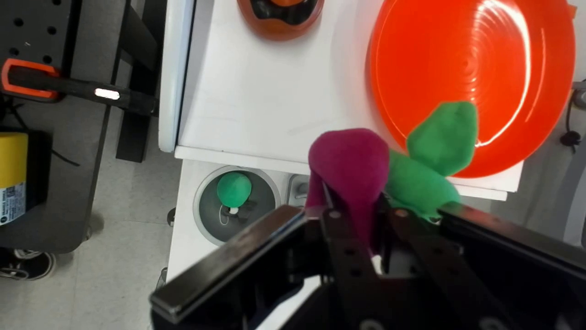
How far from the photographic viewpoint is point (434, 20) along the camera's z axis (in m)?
0.266

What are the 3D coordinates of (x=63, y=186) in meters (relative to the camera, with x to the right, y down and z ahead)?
(-0.220, 0.021, 0.324)

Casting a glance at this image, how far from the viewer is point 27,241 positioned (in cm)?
32.3

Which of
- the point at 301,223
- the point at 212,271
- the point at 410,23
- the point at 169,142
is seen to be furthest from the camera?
the point at 410,23

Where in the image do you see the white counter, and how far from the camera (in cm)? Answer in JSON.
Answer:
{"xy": [256, 91], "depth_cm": 24.7}

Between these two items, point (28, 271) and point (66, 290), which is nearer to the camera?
point (28, 271)

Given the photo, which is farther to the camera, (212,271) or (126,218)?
(126,218)

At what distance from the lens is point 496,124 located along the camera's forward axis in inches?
11.59

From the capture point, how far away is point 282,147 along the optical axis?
257 mm

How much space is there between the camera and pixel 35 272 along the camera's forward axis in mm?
896

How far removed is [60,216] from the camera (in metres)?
0.327

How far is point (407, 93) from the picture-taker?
27.0cm

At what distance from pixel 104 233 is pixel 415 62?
103.6cm

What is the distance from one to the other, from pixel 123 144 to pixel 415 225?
0.993 m

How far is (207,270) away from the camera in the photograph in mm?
96

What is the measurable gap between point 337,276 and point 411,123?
0.214 m

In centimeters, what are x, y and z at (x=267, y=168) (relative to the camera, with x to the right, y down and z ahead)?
(-1.9, 0.3, 25.5)

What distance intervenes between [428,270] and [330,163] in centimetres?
6.6
